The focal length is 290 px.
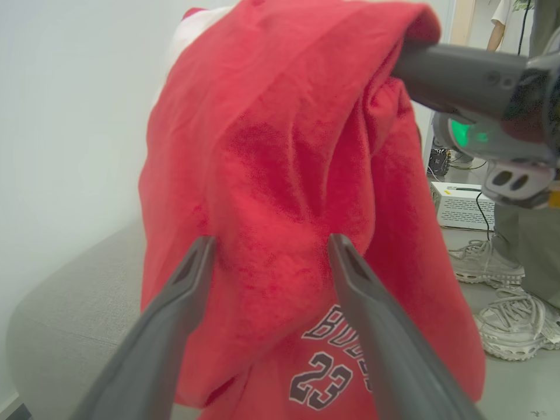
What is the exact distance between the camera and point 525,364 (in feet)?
2.155

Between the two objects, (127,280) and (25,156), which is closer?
(127,280)

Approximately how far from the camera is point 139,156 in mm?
823

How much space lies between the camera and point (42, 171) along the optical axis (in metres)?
0.565

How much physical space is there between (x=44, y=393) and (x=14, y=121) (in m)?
0.467

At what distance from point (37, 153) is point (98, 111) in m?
0.177

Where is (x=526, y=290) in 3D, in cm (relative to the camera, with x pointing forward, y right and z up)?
(68.4, 61.6, -20.1)

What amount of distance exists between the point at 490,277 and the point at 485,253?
0.264ft

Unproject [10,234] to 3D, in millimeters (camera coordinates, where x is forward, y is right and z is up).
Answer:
(517, -514, -46)

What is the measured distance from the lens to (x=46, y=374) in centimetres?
34.9

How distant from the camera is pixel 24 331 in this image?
369 mm

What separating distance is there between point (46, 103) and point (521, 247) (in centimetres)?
107.9

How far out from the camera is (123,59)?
2.314 ft

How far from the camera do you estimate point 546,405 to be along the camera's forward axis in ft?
1.832

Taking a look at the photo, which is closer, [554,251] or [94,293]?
[94,293]

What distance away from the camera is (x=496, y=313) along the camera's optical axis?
711 millimetres

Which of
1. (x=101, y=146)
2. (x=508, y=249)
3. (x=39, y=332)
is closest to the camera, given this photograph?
(x=39, y=332)

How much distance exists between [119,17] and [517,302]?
3.971ft

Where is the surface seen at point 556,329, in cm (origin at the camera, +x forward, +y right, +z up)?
(65.0, 67.2, -28.9)

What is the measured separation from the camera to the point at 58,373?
34.3cm

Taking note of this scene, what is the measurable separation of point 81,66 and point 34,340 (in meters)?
0.555

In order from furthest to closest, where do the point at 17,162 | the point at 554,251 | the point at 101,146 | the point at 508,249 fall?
1. the point at 508,249
2. the point at 101,146
3. the point at 554,251
4. the point at 17,162
